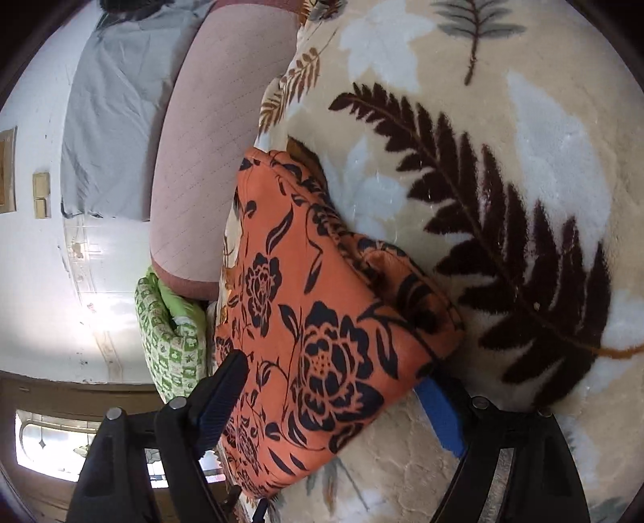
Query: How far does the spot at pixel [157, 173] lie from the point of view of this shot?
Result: That's 17.1 inches.
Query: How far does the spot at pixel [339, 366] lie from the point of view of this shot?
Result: That's 4.0 inches.
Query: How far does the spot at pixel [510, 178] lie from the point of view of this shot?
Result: That's 2.8 inches.
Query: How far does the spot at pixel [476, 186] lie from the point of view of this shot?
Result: That's 3.3 inches.
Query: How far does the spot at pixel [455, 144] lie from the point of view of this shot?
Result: That's 3.6 inches.
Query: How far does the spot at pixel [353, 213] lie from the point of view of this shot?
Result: That's 6.2 inches.
